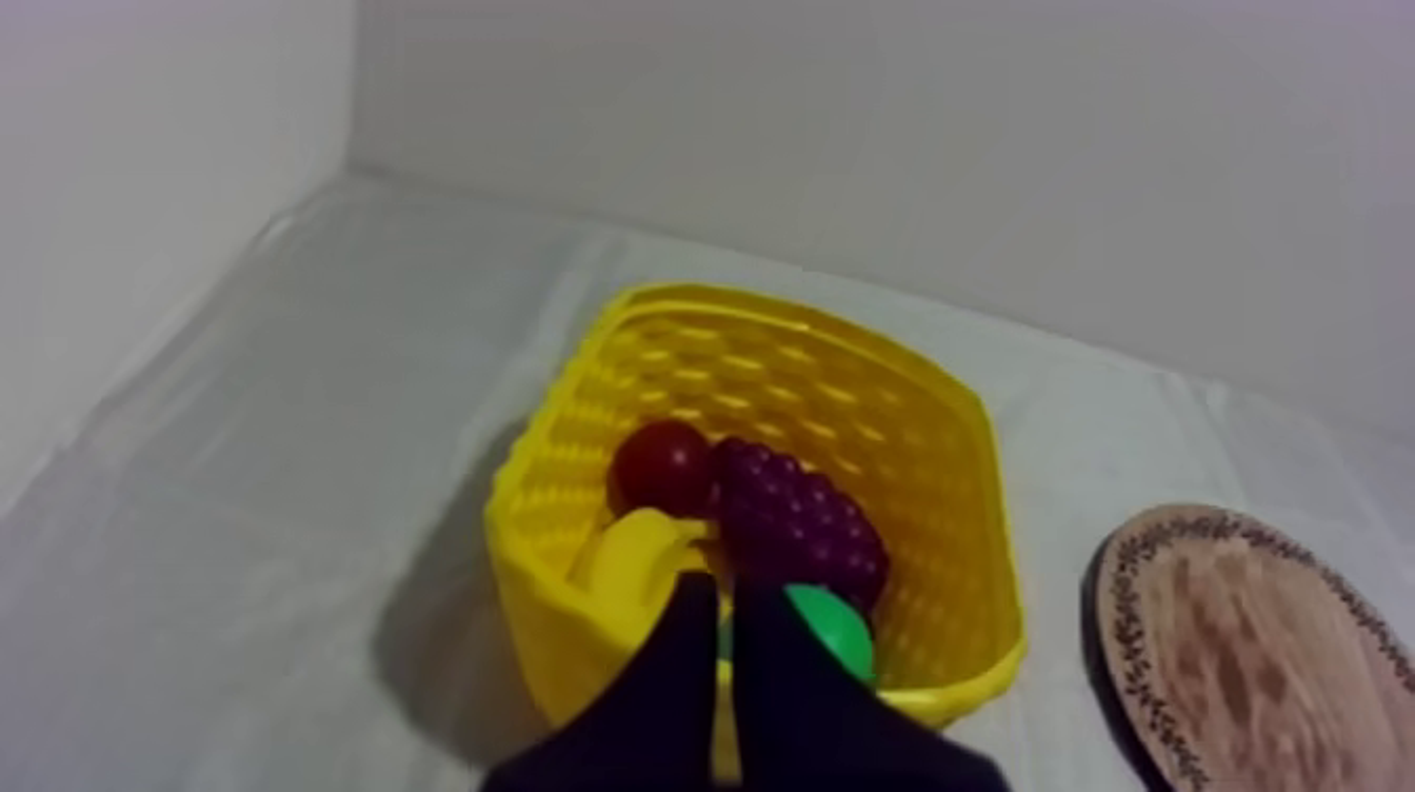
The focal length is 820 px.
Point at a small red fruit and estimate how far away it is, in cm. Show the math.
Location: (660, 468)
Endpoints: (616, 456), (712, 476)
Size in pixels = √((712 − 616)² + (476 − 456)²) = 98 px
True size ≈ 4.9 cm
Depth = focal length × true size ÷ size in pixels = 820 × 4.9 ÷ 98 = 41.0 cm
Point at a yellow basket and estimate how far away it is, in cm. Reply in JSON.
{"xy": [725, 359], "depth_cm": 41.7}
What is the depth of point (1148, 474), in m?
0.565
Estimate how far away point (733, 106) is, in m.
0.649
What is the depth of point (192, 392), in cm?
43.1
